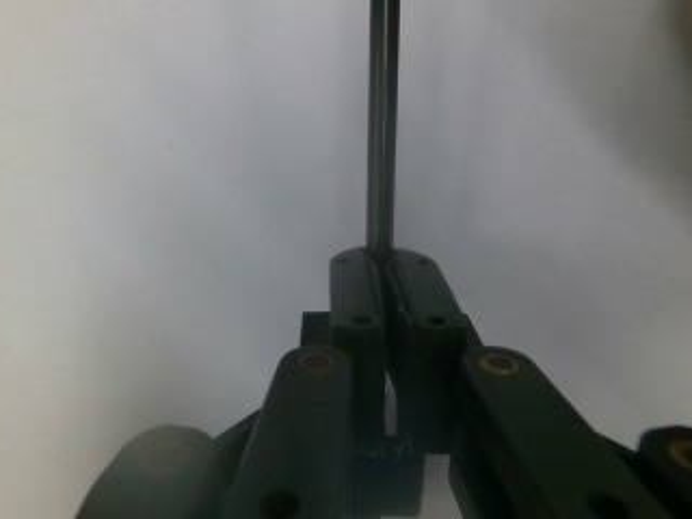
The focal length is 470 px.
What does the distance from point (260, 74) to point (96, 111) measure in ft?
0.16

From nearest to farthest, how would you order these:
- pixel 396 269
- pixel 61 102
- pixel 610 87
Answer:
pixel 396 269, pixel 610 87, pixel 61 102

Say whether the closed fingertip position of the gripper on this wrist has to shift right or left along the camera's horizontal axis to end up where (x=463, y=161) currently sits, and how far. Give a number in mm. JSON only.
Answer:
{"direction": "right", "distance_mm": 23}

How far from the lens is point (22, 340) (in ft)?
0.47

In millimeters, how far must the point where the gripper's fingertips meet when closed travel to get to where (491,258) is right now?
32

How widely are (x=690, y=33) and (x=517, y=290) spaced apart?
0.07 metres

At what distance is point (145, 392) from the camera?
13.9 cm

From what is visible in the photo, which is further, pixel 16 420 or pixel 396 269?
pixel 16 420

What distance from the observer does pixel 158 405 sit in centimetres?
13.9

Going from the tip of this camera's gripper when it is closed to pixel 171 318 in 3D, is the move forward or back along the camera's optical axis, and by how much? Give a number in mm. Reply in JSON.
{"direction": "forward", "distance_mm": 23}

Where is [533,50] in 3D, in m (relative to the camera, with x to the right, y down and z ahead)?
(0.045, -0.051, 0.114)

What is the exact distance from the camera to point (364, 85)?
12.1 cm

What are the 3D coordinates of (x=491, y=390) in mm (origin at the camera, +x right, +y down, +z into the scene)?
(20, 18, 63)

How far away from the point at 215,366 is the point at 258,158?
60mm

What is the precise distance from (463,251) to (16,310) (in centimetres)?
13.5

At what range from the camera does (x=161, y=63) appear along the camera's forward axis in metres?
0.13

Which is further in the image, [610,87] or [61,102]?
[61,102]

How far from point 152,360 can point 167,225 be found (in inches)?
1.58

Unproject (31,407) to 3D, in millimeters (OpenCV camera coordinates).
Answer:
(-99, 47, 145)

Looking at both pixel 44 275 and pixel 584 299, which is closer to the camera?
pixel 584 299

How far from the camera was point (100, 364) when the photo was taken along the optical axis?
14.0 centimetres

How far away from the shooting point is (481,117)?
0.12 meters

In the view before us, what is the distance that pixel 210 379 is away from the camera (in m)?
0.14

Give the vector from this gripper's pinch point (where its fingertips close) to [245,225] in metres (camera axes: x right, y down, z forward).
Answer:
(-0.034, -0.015, 0.017)

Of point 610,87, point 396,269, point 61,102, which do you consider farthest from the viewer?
point 61,102

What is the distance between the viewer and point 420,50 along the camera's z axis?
0.388ft

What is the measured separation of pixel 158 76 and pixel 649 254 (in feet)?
0.45
